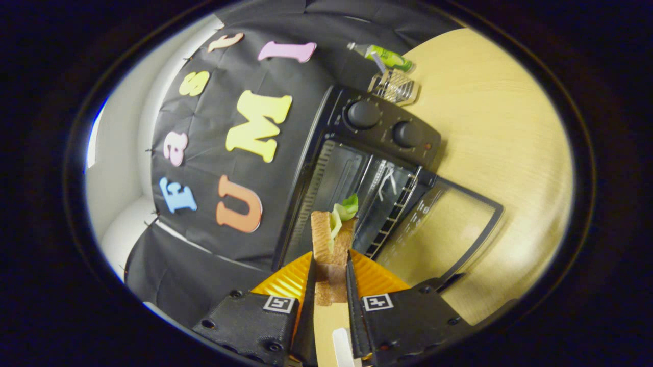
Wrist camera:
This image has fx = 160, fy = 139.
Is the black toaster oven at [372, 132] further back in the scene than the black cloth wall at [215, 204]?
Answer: No
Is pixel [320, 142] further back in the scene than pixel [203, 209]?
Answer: No
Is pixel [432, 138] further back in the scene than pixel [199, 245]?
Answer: No
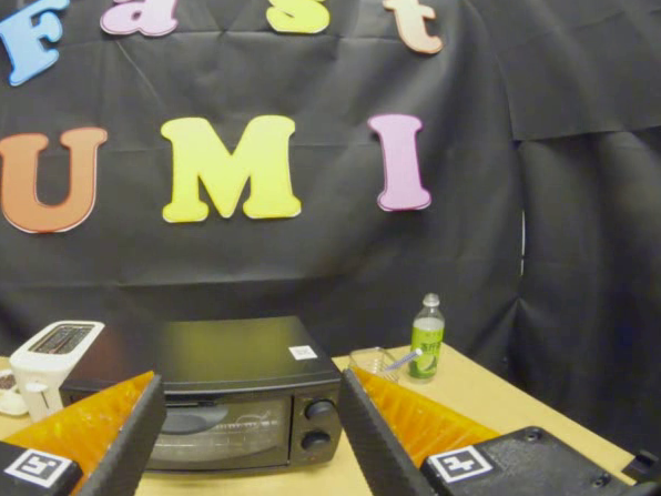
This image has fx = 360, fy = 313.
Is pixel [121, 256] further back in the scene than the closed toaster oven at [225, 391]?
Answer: Yes
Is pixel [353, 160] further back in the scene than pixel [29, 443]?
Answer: Yes
